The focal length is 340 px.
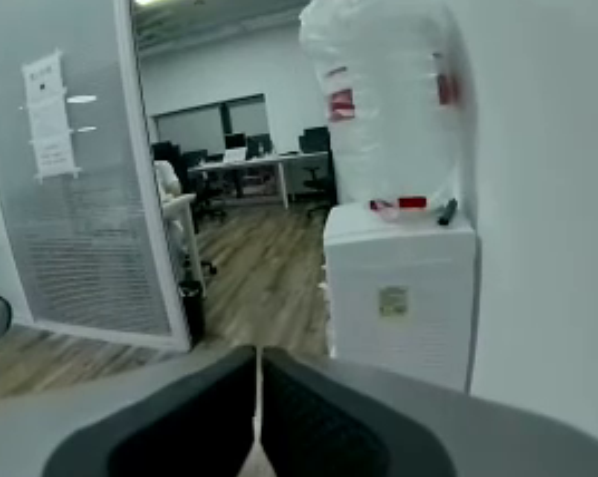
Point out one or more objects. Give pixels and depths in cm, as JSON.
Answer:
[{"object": "dispenser", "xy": [398, 281], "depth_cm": 62.8}]

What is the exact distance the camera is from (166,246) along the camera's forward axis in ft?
5.25

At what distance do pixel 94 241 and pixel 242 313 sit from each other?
3.245 ft

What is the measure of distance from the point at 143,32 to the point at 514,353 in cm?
514.1

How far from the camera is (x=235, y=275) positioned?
2.71m

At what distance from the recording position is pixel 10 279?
1.93 m

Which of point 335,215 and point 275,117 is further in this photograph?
point 275,117

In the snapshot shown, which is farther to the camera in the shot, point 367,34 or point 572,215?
point 367,34

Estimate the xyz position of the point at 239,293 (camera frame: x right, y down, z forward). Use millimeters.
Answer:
(-416, 396, 2393)

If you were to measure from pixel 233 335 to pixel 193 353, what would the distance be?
0.25 metres

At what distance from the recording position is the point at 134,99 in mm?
1375

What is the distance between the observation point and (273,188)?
194.00 inches

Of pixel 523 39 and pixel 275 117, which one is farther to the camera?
pixel 275 117

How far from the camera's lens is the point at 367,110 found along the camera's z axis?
571 millimetres

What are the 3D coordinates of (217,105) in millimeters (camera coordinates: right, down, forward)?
(-1131, -1856, 4380)

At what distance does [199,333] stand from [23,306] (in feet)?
4.57

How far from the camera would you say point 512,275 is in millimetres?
461

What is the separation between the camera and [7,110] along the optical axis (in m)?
1.51
